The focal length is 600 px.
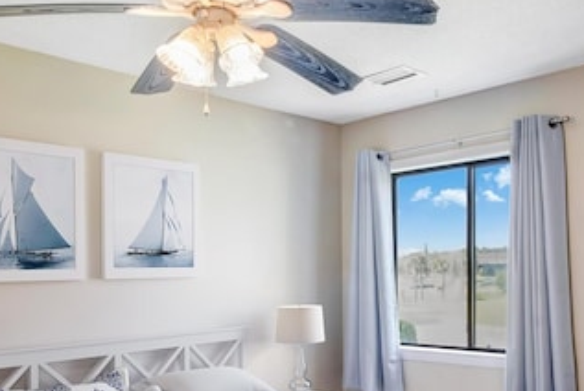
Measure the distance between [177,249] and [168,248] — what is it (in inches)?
2.5

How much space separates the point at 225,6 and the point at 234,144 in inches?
93.4

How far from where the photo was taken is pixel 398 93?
160 inches

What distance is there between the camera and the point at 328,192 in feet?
15.9

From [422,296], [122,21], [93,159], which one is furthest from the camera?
[422,296]

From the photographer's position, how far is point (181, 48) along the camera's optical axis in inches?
79.2

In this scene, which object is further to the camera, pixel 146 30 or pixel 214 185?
pixel 214 185

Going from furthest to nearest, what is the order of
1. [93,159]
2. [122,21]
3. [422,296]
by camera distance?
[422,296]
[93,159]
[122,21]

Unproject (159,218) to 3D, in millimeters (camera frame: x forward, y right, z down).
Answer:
(3860, -796, 156)

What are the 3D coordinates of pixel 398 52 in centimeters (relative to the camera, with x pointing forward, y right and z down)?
(333, 59, -76)

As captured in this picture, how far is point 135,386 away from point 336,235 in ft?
6.68

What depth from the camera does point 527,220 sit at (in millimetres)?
3553

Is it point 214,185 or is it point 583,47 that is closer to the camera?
point 583,47

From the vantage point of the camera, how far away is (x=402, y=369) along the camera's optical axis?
14.1ft

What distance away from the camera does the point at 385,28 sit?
9.82 feet

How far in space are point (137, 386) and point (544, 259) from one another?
2466mm

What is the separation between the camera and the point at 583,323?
331cm

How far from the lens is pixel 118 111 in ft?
12.4

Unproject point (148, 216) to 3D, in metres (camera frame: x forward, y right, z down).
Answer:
(3.81, -0.85, 0.14)

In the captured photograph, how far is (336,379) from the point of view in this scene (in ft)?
15.4

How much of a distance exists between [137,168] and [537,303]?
99.2 inches

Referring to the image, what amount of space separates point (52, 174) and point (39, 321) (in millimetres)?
792
